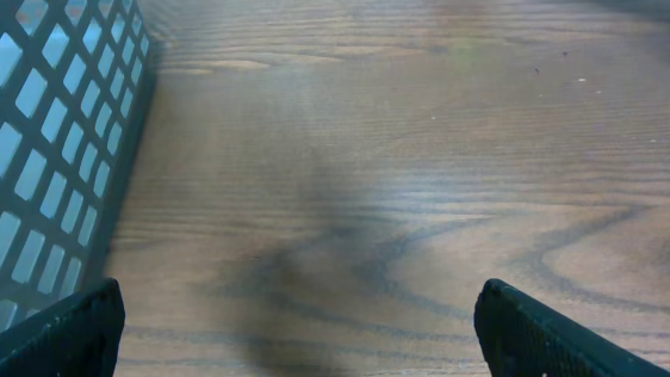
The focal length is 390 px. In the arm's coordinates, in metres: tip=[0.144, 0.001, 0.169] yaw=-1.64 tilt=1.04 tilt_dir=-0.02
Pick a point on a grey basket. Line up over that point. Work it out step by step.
Grey basket: pixel (35, 79)
Going straight down, the gripper lands at: (321, 372)
Gap right in the image ~ -0.144 m
Gap up in the image ~ 0.124 m
Image right, in the arm's axes = (cos(yaw), sin(yaw)) = (cos(-1.64), sin(-1.64)) = (-0.069, -0.998)
Image up, in the arm's axes = (-sin(yaw), cos(yaw)) = (0.998, -0.069)
Move = gap right * image right + gap up * image up = -0.144 * (-0.069, -0.998) + 0.124 * (0.998, -0.069) = (0.134, 0.135) m
Goal = tip + move = (0.144, 0.001) + (0.134, 0.135) = (0.278, 0.136) m
Length of the move = sqrt(0.134**2 + 0.135**2) = 0.190 m
Lined up before moving (within 0.02 m)? 0.190 >= 0.02, so no
